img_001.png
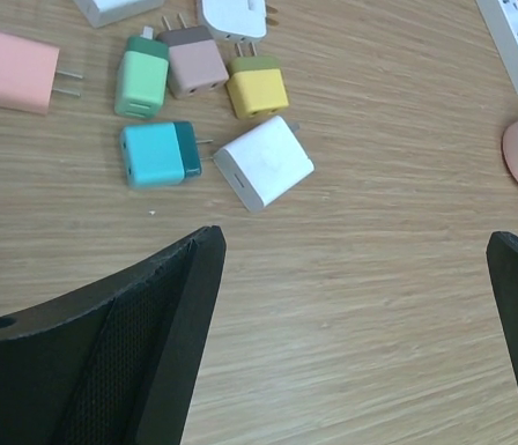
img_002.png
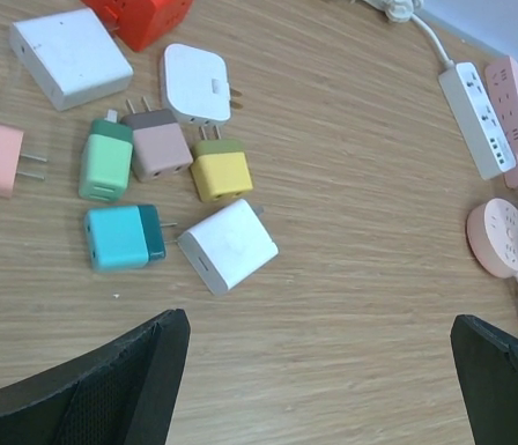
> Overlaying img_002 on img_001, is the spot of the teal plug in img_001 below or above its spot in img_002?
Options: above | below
above
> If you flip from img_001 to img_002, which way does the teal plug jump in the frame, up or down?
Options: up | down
down
